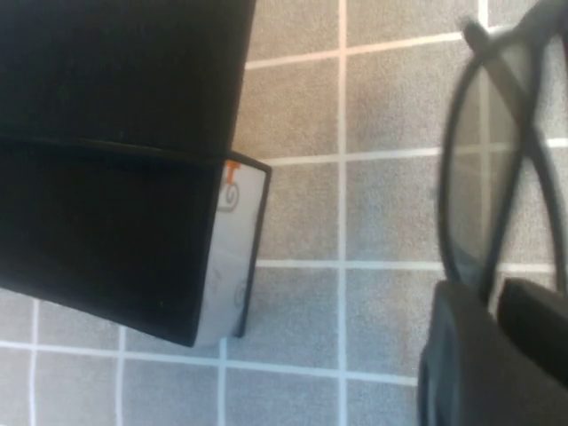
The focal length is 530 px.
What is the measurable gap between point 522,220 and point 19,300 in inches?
8.51

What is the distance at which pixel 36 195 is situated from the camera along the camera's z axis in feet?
0.662

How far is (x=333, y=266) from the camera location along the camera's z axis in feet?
0.640

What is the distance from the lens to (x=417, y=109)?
18.8 centimetres

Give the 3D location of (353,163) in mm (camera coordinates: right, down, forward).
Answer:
(28, -20, 195)

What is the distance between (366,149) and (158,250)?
82 mm

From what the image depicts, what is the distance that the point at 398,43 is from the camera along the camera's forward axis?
0.628 feet

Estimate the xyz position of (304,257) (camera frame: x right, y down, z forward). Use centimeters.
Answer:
(1.1, 1.5, 19.9)

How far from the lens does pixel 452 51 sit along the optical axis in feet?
0.605

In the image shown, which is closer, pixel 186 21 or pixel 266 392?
pixel 186 21

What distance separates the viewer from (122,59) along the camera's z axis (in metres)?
0.190

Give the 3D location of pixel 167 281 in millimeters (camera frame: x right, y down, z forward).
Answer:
(-36, 21, 179)

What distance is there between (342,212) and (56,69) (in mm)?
119

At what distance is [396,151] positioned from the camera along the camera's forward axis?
7.45 inches

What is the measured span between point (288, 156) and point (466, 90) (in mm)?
66

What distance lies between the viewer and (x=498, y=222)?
0.574 feet

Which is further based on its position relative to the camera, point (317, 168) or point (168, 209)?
point (317, 168)

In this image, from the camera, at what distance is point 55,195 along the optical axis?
198mm

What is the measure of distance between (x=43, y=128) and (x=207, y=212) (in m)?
0.078

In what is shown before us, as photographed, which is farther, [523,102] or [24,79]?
[24,79]

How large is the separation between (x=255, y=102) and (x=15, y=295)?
0.477 feet
